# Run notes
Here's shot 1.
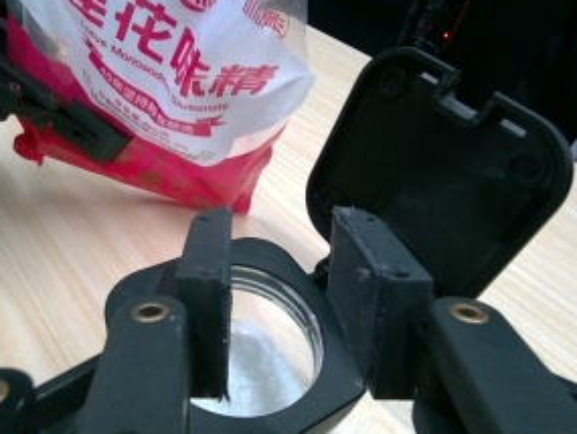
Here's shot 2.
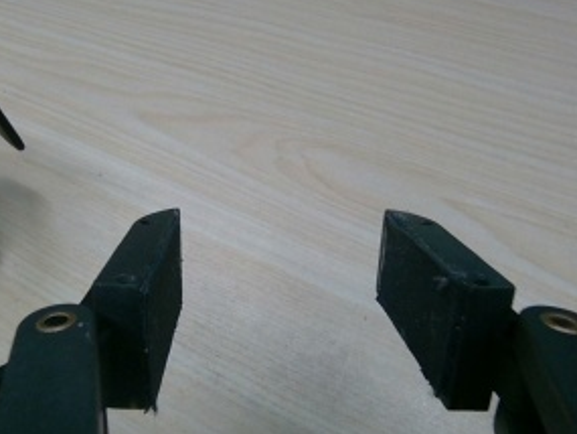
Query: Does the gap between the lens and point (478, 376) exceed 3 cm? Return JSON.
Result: {"value": true}
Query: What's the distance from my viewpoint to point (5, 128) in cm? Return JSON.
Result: {"value_cm": 17.2}
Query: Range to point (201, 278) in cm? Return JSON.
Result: {"value_cm": 16.8}
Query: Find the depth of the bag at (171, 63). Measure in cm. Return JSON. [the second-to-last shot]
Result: {"value_cm": 17.8}
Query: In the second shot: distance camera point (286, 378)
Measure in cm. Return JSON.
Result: {"value_cm": 14.6}
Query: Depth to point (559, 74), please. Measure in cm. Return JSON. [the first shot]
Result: {"value_cm": 177.9}
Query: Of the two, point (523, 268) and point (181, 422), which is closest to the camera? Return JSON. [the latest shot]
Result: {"value": "point (181, 422)"}
